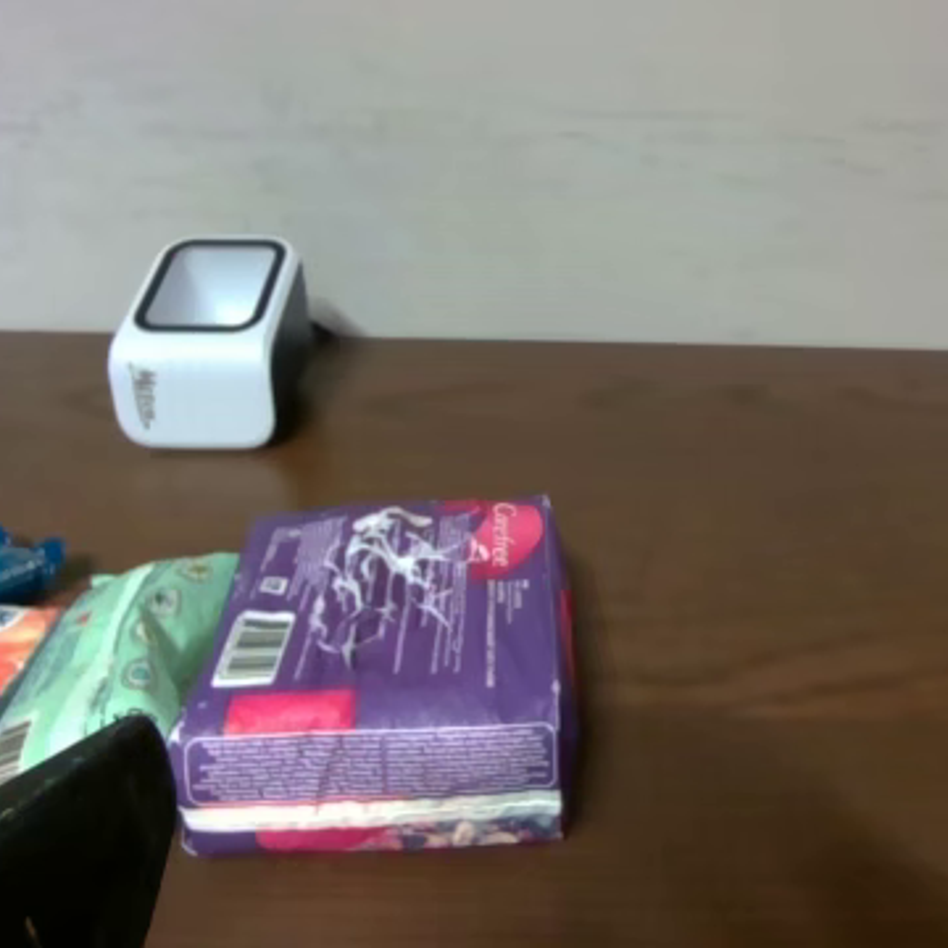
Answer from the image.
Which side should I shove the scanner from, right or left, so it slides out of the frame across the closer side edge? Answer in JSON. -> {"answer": "right"}
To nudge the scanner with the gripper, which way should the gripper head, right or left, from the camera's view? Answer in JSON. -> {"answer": "left"}
